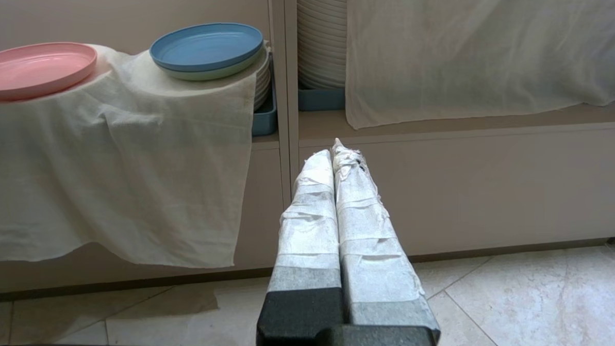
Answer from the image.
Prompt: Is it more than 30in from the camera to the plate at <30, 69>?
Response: No

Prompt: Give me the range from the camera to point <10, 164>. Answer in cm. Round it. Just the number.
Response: 49

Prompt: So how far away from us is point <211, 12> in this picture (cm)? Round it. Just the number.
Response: 71

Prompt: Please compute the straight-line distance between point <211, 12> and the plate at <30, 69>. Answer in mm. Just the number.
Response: 352

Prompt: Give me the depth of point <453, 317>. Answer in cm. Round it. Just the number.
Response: 71

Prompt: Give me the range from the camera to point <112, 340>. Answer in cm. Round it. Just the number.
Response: 69

